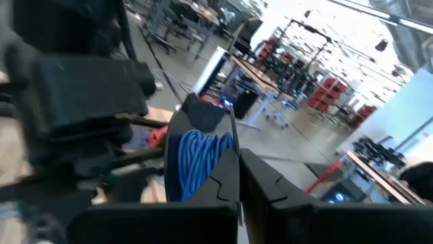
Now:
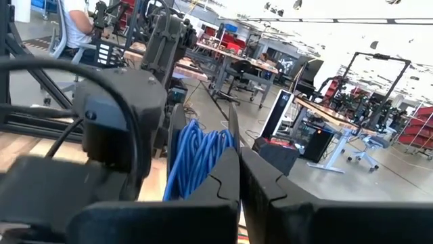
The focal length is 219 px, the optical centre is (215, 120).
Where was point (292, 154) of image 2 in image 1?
[221, 111]
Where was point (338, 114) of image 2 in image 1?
[266, 77]
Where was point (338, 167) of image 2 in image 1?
[258, 124]
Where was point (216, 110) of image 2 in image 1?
[150, 55]
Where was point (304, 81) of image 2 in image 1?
[242, 39]
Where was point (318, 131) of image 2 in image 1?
[247, 92]
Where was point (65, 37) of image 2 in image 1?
out of view
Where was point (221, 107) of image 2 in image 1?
[155, 52]
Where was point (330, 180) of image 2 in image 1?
[249, 135]
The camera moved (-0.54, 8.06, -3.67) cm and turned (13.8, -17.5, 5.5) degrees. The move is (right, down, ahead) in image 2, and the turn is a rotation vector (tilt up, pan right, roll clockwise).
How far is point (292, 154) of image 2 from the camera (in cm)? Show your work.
Match in image 1: (221, 111)
Lens distortion: small
With the camera's turn undone = (221, 111) rotated by (-13.8, 17.5, -5.5) degrees = (293, 162)
Parallax in y = 162 - 154 = 8 px, too small to triangulate
Estimated depth ≈ 243.5 cm
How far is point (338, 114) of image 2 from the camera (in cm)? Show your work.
Match in image 1: (266, 77)
Lens distortion: small
With the camera's turn undone = (266, 77) rotated by (-13.8, 17.5, -5.5) degrees = (340, 120)
Parallax in y = 120 - 114 = 6 px, too small to triangulate
Estimated depth ≈ 329.7 cm
